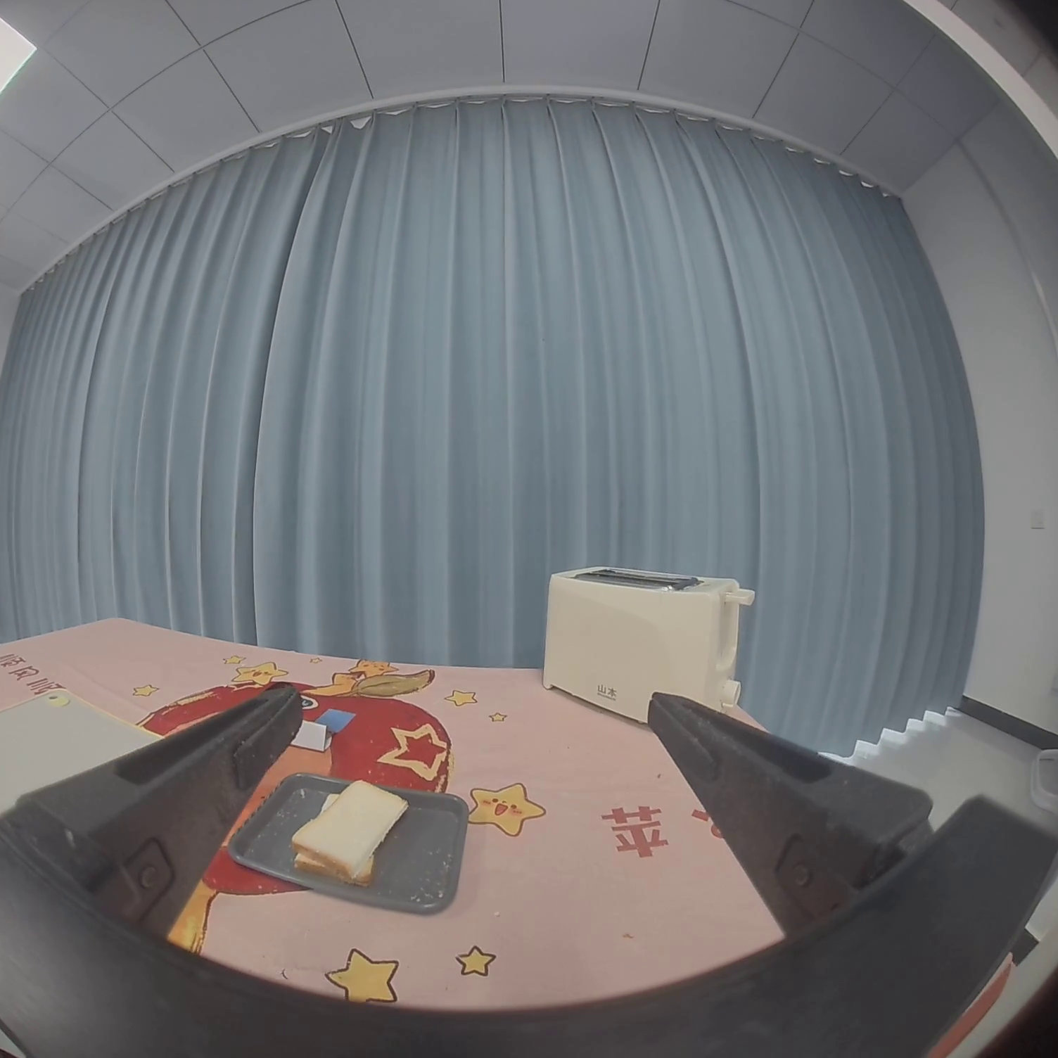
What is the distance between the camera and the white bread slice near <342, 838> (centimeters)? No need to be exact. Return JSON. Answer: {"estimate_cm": 18}
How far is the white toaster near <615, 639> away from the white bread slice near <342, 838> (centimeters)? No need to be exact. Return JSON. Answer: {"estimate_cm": 32}
